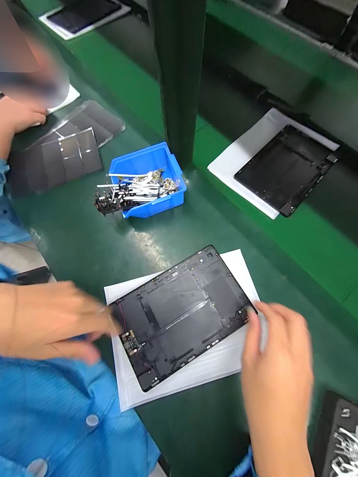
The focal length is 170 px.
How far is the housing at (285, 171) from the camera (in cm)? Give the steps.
Edges: (310, 136), (259, 197)
Actual size ≈ 19.7 cm
Apparent size = √((310 - 259)² + (197 - 136)²) = 80 px
Depth = focal length · actual size / apparent size = 170 · 19.7 / 80 = 41.9 cm
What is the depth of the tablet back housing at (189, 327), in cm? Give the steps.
Edges: (124, 350), (234, 276)
Actual size ≈ 24.7 cm
Apparent size = √((234 - 124)² + (350 - 276)²) = 133 px
Depth = focal length · actual size / apparent size = 170 · 24.7 / 133 = 31.6 cm
